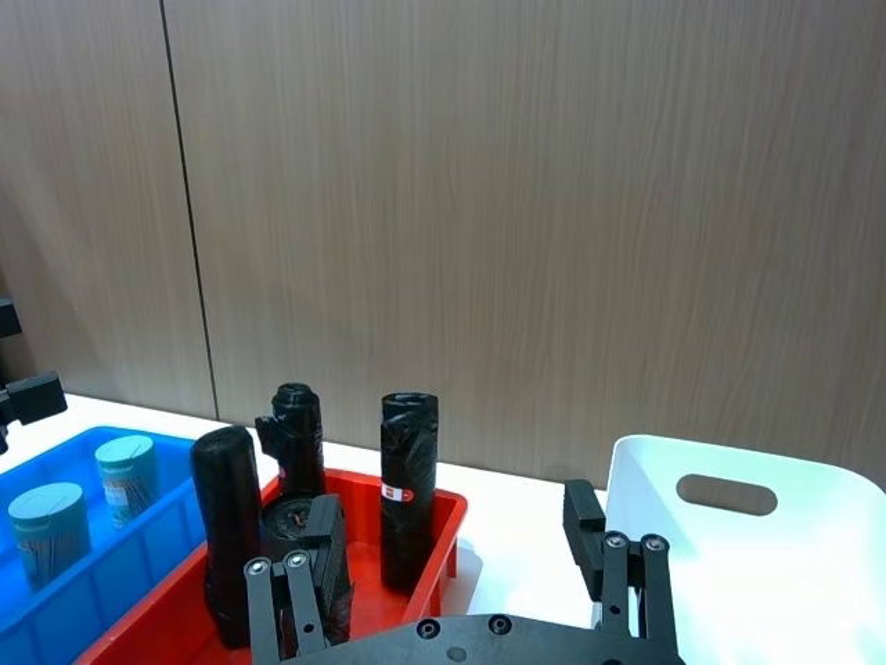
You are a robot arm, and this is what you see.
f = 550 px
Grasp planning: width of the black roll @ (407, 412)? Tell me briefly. I'd estimate 4.0 cm.
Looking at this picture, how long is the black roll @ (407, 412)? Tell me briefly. close to 16.6 cm
